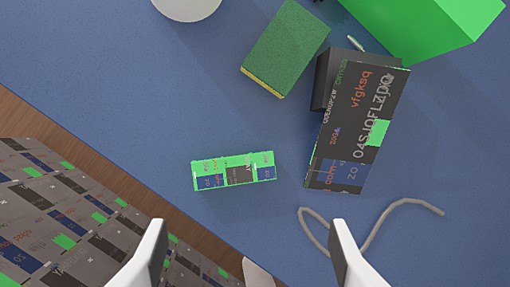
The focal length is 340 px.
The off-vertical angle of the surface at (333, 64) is 90°.
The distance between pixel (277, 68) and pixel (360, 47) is 4 inches.
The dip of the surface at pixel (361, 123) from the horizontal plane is 29°.
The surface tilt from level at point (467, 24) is 0°.
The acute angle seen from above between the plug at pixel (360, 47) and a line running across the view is 42°.
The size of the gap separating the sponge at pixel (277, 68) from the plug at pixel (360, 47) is 1 inch.
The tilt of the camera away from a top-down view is 6°.
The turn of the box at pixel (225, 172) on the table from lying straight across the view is 8°.
